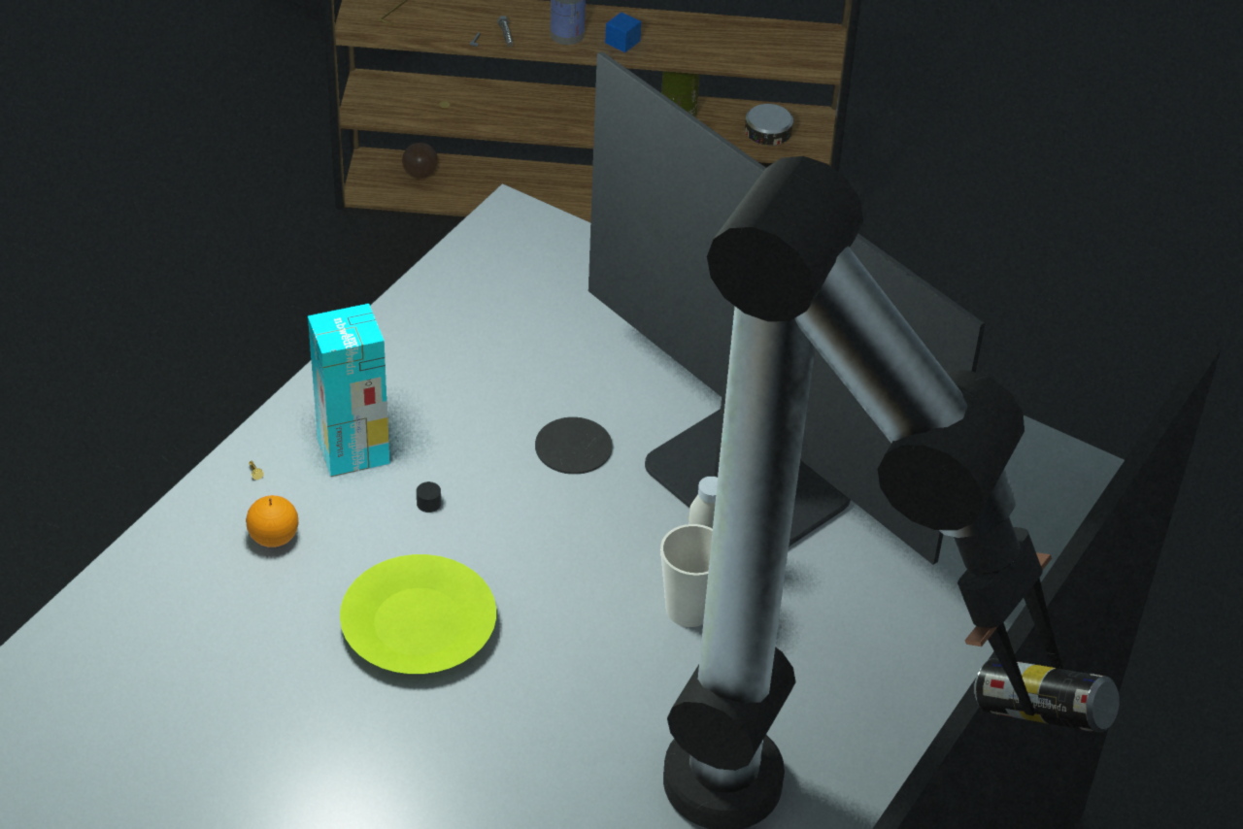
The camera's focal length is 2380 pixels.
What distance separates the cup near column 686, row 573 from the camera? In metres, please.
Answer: about 2.68 m
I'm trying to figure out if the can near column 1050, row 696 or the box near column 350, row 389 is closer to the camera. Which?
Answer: the can
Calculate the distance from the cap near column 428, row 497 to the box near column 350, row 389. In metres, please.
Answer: about 0.16 m
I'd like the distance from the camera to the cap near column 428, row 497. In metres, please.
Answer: about 2.86 m
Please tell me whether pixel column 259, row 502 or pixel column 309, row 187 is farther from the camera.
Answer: pixel column 309, row 187
